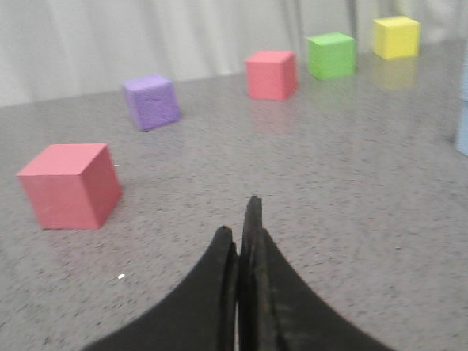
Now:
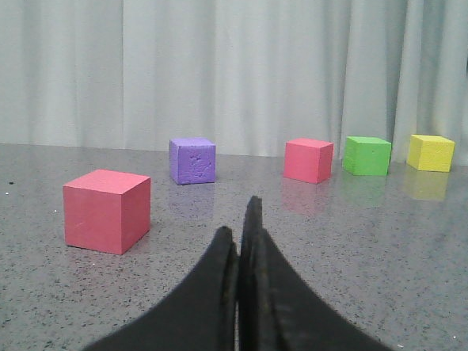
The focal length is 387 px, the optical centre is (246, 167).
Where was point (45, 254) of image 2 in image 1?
[23, 243]
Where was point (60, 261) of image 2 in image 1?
[40, 248]
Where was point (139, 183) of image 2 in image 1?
[96, 155]
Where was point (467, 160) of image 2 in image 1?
[434, 36]
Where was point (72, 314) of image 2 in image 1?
[63, 304]
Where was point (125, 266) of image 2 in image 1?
[104, 241]
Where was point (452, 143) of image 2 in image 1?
[417, 23]
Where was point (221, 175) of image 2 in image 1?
[185, 109]
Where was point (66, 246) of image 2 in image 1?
[42, 229]
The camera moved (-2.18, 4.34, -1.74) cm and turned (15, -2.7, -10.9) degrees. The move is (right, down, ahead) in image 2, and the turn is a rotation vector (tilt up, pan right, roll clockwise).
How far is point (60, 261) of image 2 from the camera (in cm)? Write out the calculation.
In image 1: (40, 248)
Lens distortion: small
With the camera's turn undone = (40, 248) rotated by (-15, 2.7, 10.9) degrees = (26, 315)
Parallax in y = 315 - 261 = 54 px
Pixels from centre = 315 - 167 = 148 px
Depth = (focal length * move down - pixels from centre * move ahead) / parallax = (387 * 4.34 - 148 * (-1.74)) / 54 = (1679.58 - (-257.52)) / 54 = 1937.1 / 54 = 35.9 cm
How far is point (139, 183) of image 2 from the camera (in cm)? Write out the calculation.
In image 1: (96, 155)
Lens distortion: small
With the camera's turn undone = (96, 155) rotated by (-15, 2.7, 10.9) degrees = (110, 230)
Parallax in y = 230 - 183 = 47 px
Pixels from centre = 230 - 167 = 63 px
Depth = (focal length * move down - pixels from centre * move ahead) / parallax = (387 * 4.34 - 63 * (-1.74)) / 47 = (1679.58 - (-109.62)) / 47 = 1789.2 / 47 = 38.1 cm
